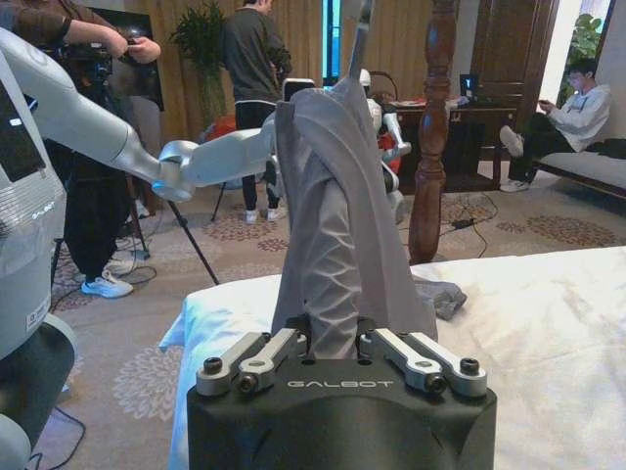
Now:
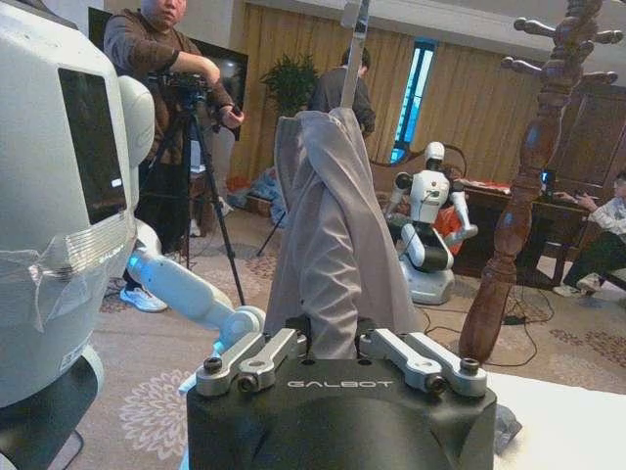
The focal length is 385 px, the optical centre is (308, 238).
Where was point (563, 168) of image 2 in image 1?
[486, 72]
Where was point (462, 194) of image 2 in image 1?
[393, 115]
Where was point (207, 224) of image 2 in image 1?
[154, 203]
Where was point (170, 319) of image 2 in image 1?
[140, 299]
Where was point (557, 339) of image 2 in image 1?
[503, 231]
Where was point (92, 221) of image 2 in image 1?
[12, 179]
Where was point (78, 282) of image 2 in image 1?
[16, 239]
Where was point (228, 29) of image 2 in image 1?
out of view
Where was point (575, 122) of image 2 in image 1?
[489, 24]
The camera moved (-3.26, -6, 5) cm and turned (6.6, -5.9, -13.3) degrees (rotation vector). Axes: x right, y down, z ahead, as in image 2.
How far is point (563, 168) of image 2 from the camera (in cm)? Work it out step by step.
Match in image 1: (486, 72)
Lens distortion: small
Corrected for the turn = (486, 72) rotated by (-6.6, 5.9, 13.3) degrees = (559, 164)
Disparity in x = 559 - 563 = -4 px, too small to triangulate
Depth ≈ 449.3 cm
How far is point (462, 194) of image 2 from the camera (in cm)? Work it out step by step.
Match in image 1: (393, 115)
Lens distortion: small
Corrected for the turn = (393, 115) rotated by (-6.6, 5.9, 13.3) degrees = (454, 186)
Disparity in x = 454 - 462 = -8 px, too small to triangulate
Depth ≈ 285.4 cm
